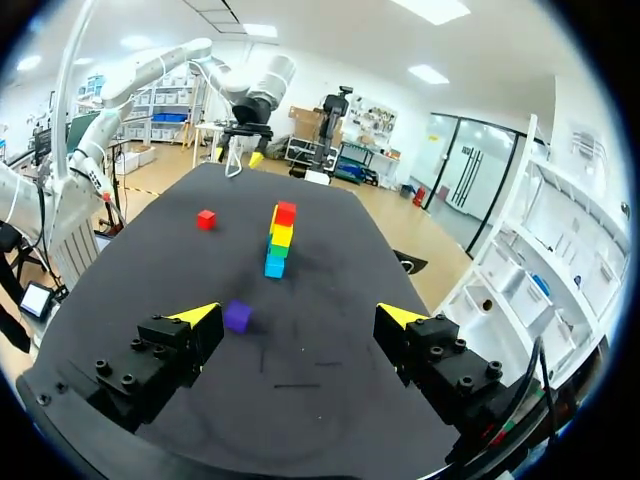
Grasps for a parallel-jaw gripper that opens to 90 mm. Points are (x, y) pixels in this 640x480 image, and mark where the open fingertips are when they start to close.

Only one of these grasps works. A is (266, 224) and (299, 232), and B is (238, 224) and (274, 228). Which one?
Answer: A

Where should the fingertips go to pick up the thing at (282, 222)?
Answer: [[265, 222], [299, 227]]

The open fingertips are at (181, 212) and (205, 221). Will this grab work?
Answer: No

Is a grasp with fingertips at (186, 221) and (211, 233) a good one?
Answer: No

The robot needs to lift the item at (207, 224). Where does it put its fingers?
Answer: [[194, 216], [220, 227]]

